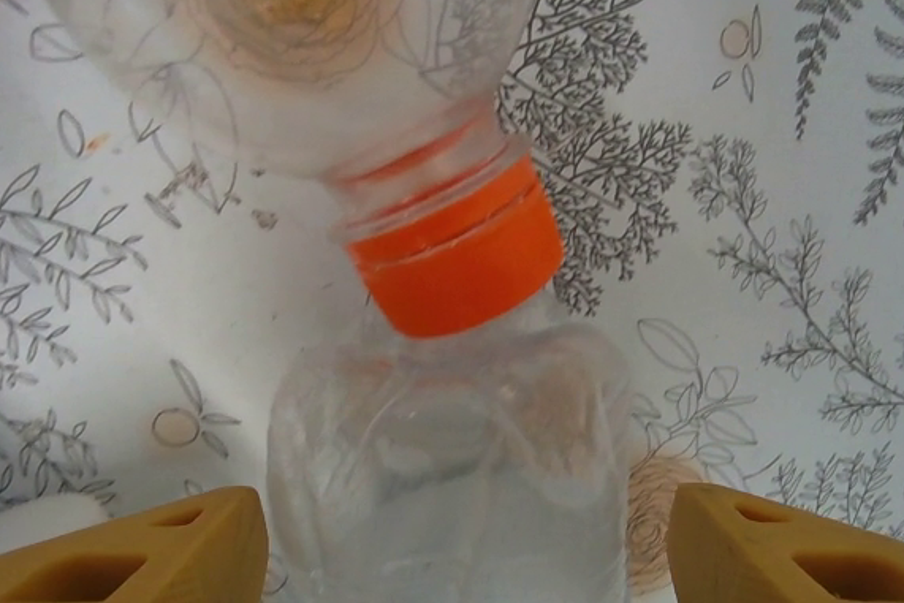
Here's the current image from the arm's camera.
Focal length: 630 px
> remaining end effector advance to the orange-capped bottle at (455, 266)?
About 7 millimetres.
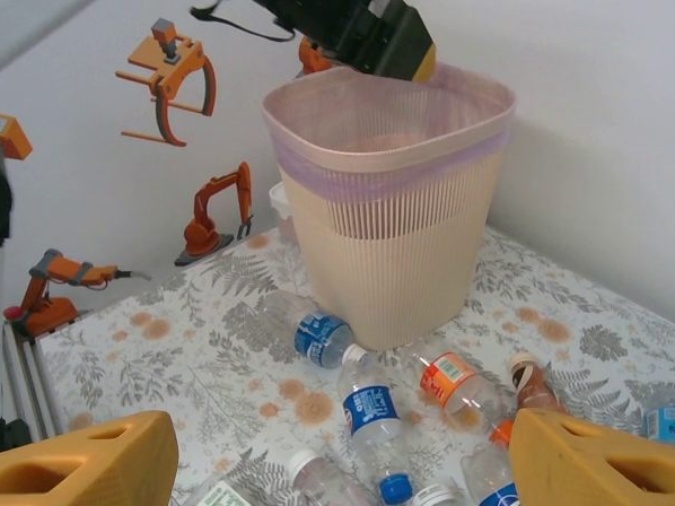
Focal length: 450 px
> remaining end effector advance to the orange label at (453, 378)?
About 318 millimetres.
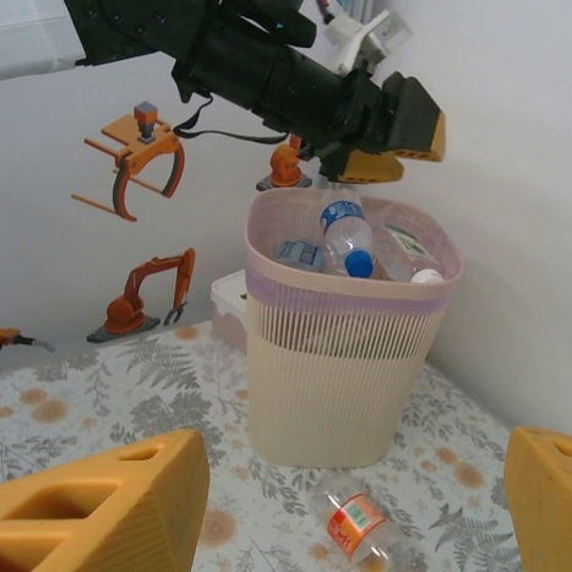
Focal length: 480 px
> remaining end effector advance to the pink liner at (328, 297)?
About 352 millimetres.
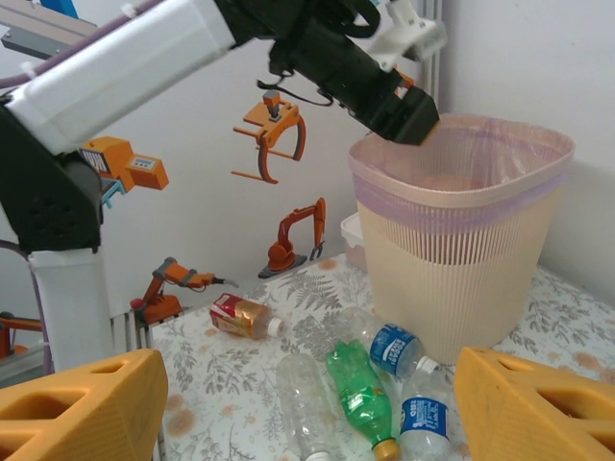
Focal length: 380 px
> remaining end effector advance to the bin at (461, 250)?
About 308 millimetres.
